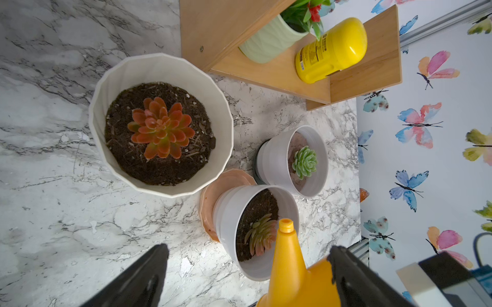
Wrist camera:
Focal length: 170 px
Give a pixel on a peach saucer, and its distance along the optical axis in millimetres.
(210, 194), 328 mm
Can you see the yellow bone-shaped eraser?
No.
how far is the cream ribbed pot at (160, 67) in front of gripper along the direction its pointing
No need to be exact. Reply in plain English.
Looks like 150 mm.
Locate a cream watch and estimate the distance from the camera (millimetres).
I can't tell, because I don't see any cream watch.
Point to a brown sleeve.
I can't spot any brown sleeve.
